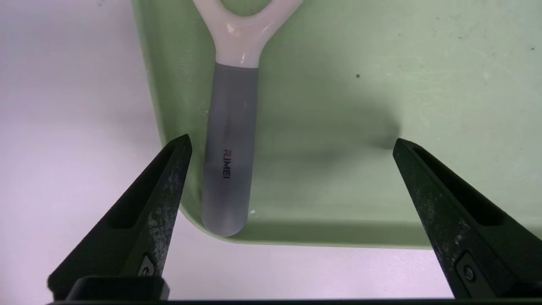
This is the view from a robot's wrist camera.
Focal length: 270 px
- what is distance of the grey handle to the camera
In centimeters, please.
- From the viewpoint of this photo, the grey handle is 10.8 cm away.
- open gripper how much for the grey handle? In centimeters, please.
- To grasp the grey handle, the gripper must open about 2.1 cm.
